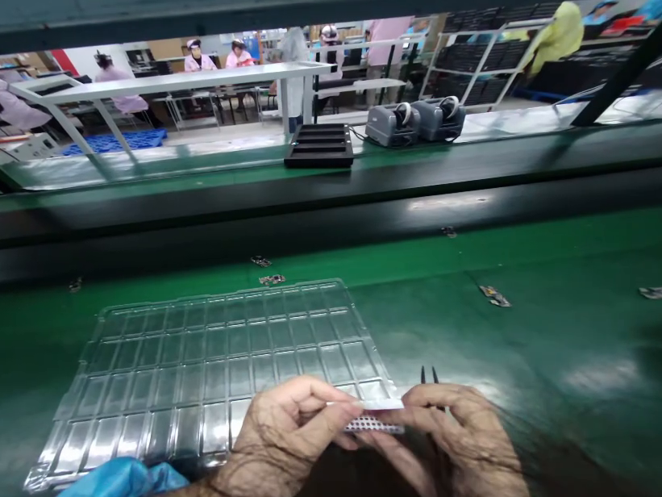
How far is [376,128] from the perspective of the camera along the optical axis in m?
0.973

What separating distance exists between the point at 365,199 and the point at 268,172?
1.115 feet

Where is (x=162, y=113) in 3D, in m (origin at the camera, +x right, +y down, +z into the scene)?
(-2.393, -2.593, 3.138)

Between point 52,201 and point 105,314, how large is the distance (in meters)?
0.670

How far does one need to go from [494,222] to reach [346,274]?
15.14 inches

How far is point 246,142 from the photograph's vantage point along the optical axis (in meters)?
0.978

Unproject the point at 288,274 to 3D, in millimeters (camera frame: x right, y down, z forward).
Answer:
(-80, 65, 467)

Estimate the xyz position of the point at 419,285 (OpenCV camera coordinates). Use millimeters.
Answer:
(141, 82, 473)

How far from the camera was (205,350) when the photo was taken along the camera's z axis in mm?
328

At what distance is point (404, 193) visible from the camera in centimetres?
74.1

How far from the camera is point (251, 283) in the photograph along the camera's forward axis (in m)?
0.444

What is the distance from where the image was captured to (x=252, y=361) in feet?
1.061

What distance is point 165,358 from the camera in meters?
0.312

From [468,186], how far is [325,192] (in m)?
0.386

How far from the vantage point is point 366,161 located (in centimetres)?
87.6

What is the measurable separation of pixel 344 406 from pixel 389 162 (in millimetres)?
894

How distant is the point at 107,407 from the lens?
0.844 ft

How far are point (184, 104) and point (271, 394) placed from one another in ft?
16.784
